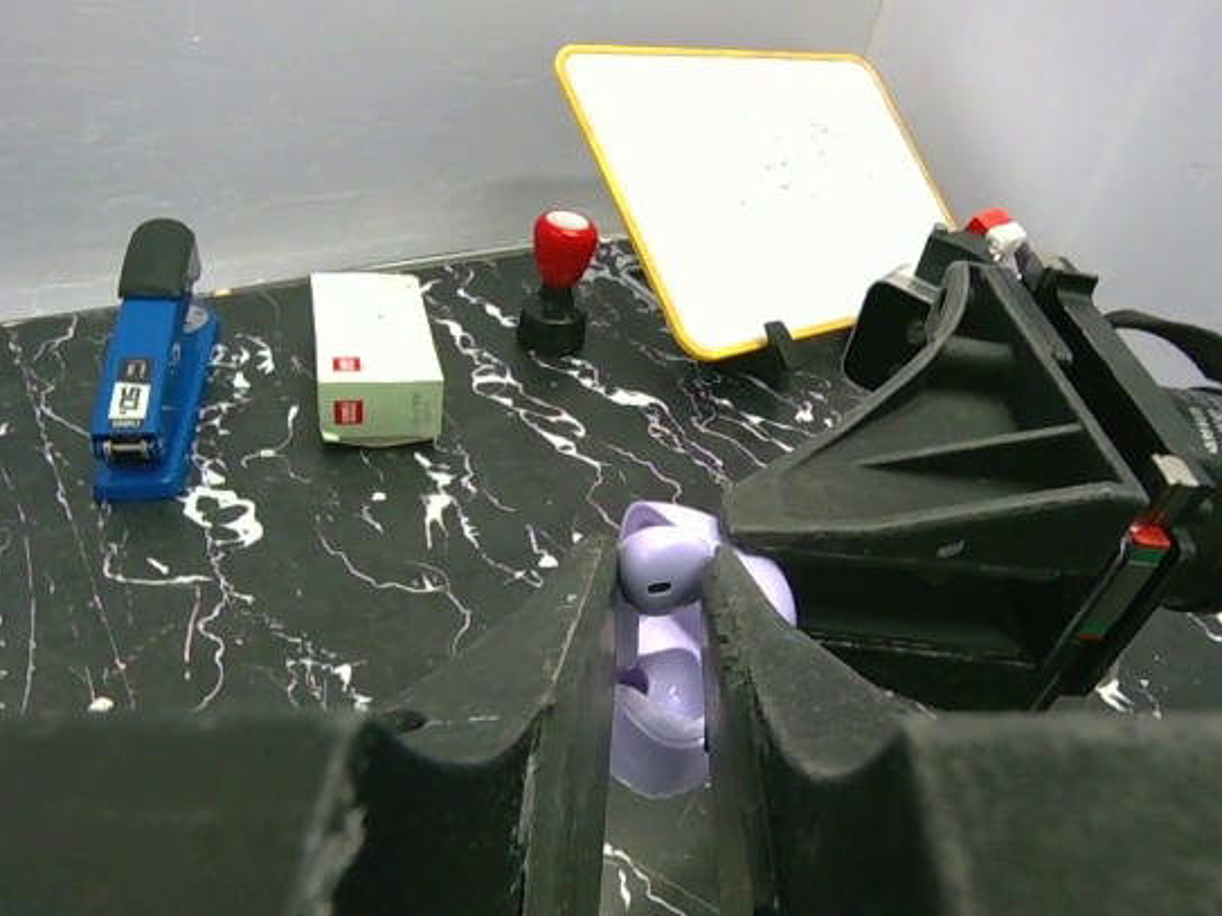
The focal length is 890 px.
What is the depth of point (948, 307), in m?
0.225
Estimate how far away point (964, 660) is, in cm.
19.2
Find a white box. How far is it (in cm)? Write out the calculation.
Position in the image: (376, 354)
Edge pixels: (317, 362), (438, 355)
Apparent span = sqrt((438 - 317)^2 + (362 - 355)^2) = 121 px
Physical span: about 5.5 cm
Depth = focal length * physical span / apparent span = 890 * 5.5 / 121 = 40.5 cm
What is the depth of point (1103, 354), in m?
0.206
